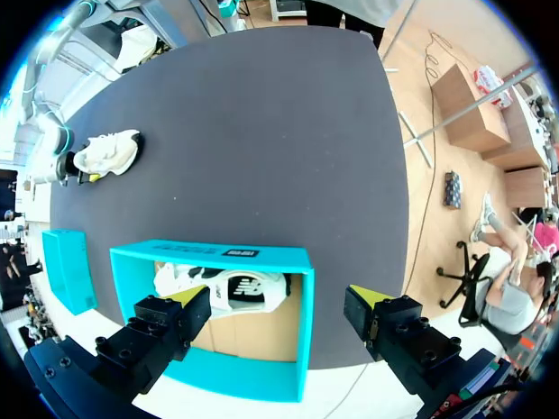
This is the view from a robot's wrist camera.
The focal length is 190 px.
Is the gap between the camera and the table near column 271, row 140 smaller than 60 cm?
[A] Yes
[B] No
A

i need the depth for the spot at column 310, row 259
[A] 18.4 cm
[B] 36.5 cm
B

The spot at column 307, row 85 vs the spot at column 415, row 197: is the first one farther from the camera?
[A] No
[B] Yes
A

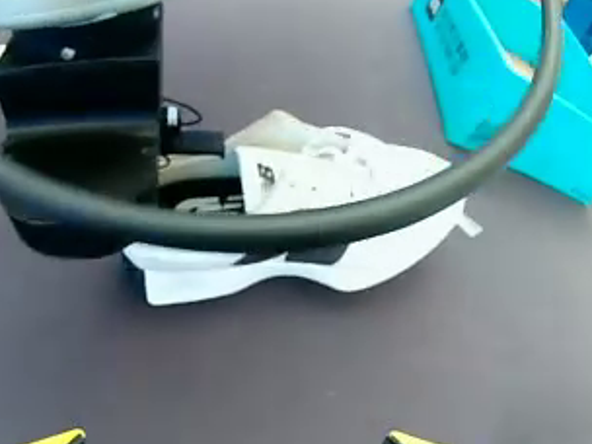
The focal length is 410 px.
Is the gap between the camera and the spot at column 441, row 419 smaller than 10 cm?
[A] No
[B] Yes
A

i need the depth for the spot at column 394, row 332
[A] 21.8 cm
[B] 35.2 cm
B

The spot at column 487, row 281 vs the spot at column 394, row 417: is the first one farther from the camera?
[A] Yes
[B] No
A

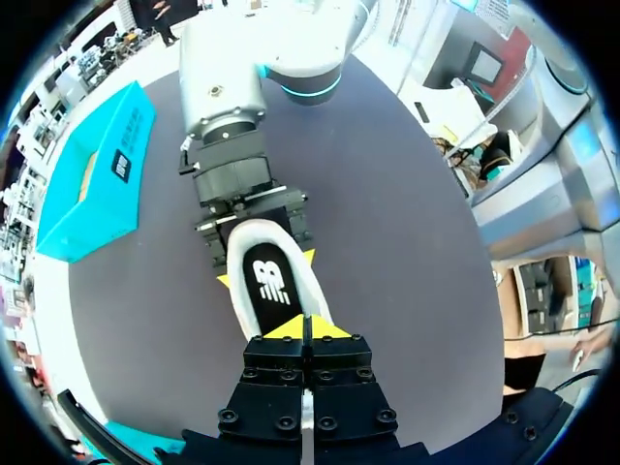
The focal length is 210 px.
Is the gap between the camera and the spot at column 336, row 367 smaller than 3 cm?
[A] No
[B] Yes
A

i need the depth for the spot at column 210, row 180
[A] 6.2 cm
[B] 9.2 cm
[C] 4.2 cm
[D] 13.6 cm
D

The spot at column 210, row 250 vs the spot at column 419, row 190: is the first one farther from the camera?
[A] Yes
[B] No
B

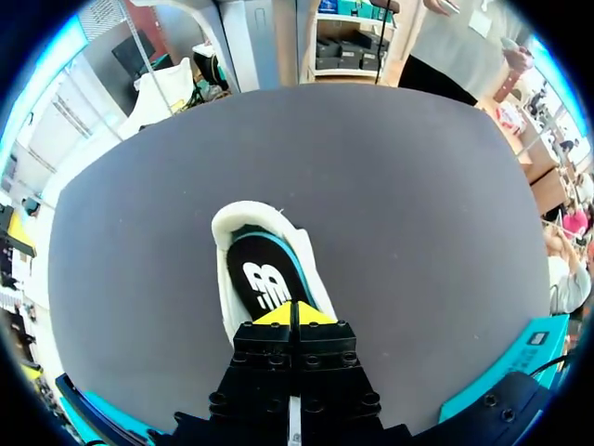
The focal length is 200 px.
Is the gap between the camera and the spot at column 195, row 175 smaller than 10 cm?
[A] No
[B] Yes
A

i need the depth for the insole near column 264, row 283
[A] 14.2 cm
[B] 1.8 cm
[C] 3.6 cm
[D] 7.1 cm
A

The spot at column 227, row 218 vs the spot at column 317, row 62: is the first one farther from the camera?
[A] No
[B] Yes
A

